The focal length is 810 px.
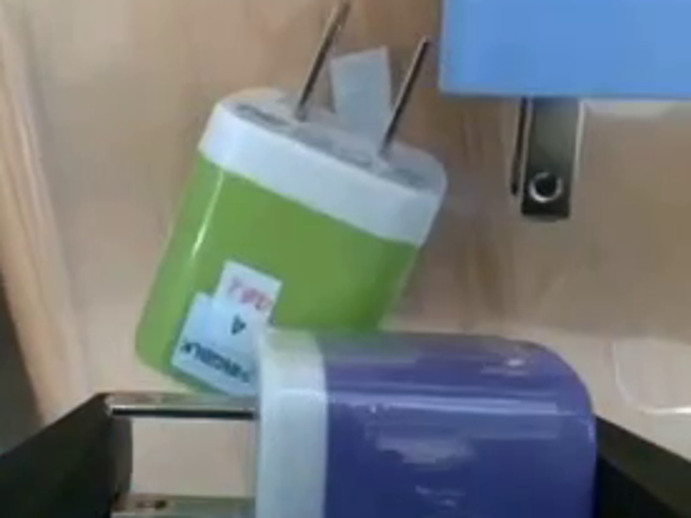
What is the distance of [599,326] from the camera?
0.137 metres

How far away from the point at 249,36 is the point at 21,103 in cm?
4.3

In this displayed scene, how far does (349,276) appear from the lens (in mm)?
101

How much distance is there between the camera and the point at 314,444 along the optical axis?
0.260ft

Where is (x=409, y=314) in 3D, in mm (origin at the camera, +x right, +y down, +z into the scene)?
(10, 10, 141)

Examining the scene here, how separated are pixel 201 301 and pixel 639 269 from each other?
2.80 inches

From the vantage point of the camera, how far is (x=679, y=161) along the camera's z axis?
12.9 centimetres

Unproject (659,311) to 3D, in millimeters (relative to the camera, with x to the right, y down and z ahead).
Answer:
(49, 9, 136)

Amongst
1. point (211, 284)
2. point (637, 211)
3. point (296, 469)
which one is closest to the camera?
point (296, 469)

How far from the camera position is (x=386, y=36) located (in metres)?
0.129

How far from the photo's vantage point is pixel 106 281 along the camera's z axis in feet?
0.483

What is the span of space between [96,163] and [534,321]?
80 mm

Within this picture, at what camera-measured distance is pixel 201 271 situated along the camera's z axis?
10.4cm

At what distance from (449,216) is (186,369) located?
52 millimetres

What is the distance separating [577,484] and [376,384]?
0.075ft

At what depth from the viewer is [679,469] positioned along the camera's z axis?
83 mm

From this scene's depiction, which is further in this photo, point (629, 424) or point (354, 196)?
point (629, 424)

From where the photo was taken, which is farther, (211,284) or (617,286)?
(617,286)

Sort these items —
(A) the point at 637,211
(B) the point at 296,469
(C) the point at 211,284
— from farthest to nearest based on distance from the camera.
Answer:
1. (A) the point at 637,211
2. (C) the point at 211,284
3. (B) the point at 296,469

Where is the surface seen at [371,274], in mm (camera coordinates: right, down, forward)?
(3, 2, 100)

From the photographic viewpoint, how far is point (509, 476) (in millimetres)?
81

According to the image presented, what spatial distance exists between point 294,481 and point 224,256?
1.32 inches

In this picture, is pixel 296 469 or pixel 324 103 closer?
pixel 296 469
